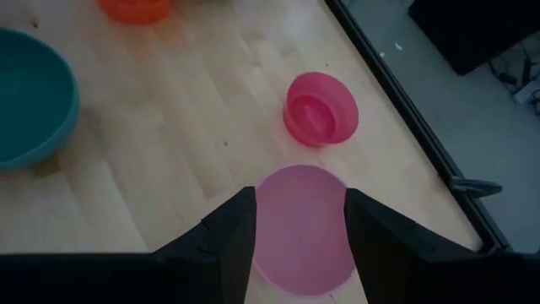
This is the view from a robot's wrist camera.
> Determine the lateral and vertical displacement of the end effector required to align it with the blue bowl at pixel (38, 84) in the gripper's frame.
left: 28.1 cm / up: 1.9 cm
> How far is it from the fingertips to the hot pink bowl at pixel (321, 109)?
37.1 cm
> After a 11 cm push forward along its pointing axis, is the end effector still shy of the blue bowl at pixel (38, 84)?
yes
